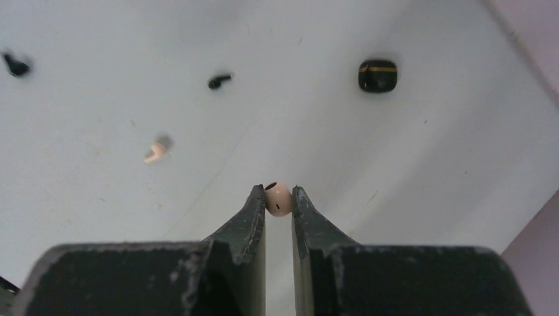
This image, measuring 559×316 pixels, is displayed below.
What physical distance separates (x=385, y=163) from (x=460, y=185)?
0.136 meters

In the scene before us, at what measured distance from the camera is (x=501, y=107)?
437 mm

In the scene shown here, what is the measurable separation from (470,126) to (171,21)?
0.448 meters

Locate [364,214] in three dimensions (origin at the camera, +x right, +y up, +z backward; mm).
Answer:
(122, -82, -416)

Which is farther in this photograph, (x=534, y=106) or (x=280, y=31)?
(x=534, y=106)

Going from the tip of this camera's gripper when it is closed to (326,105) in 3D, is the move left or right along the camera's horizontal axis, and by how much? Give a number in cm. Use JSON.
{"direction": "right", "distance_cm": 6.1}

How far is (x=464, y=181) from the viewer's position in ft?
1.445

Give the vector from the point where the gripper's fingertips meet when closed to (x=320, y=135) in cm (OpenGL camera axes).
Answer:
(5.4, 5.0, -24.0)

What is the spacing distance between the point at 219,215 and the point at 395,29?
0.352 m

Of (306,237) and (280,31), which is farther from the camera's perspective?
(280,31)

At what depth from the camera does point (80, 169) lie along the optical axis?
0.341 meters

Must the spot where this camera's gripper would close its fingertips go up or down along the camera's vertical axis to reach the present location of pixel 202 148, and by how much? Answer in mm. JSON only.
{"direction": "up", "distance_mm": 31}

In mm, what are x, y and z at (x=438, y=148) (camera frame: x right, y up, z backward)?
(236, 16, -425)

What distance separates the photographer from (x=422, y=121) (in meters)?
0.415

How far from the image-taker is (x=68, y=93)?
0.329m

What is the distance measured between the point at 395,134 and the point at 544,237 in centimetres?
33.4

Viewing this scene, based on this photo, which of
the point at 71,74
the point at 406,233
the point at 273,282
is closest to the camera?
the point at 71,74

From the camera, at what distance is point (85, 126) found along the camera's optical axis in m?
0.337

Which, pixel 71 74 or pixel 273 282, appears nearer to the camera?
pixel 71 74

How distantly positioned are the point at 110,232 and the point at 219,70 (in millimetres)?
246

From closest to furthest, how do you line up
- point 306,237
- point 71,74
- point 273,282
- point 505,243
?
point 306,237 < point 71,74 < point 273,282 < point 505,243

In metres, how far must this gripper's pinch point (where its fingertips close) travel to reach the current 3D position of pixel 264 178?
0.235

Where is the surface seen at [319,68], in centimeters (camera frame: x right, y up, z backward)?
(5.0, 12.2, -37.8)

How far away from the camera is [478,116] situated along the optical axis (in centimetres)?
43.2

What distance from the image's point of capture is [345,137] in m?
0.396

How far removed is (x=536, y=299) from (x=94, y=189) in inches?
25.51

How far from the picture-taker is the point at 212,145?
1.199ft
